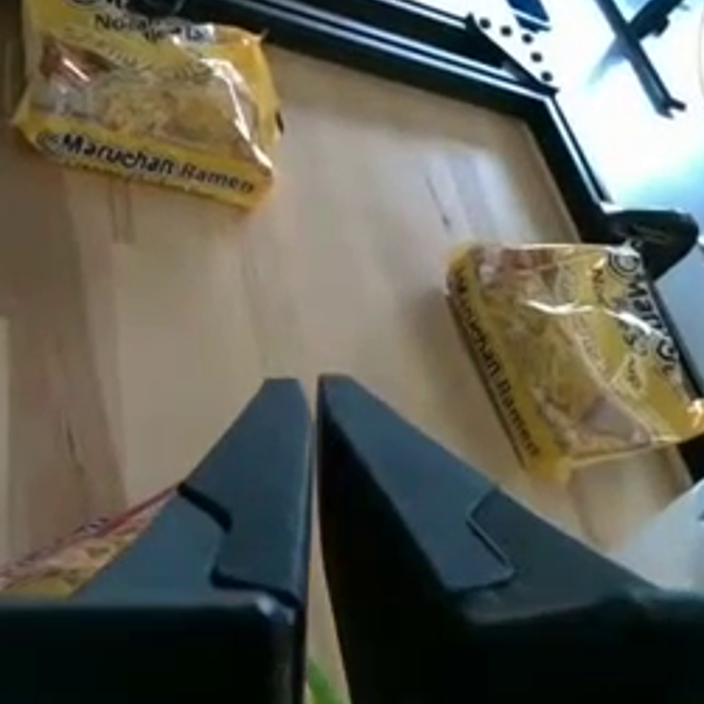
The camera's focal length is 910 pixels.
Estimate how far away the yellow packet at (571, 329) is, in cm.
44.5
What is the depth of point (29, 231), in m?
0.378
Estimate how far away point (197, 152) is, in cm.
41.9
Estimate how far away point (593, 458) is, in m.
0.414
